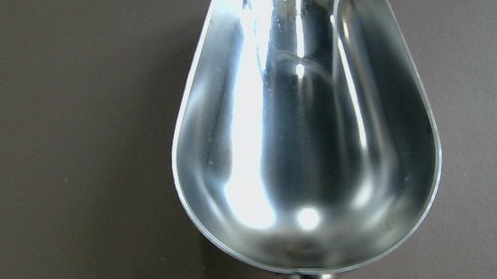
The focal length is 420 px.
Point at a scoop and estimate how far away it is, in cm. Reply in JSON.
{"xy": [347, 138], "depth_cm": 15.6}
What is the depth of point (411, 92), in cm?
15.3
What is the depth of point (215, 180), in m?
0.149
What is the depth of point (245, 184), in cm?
15.1
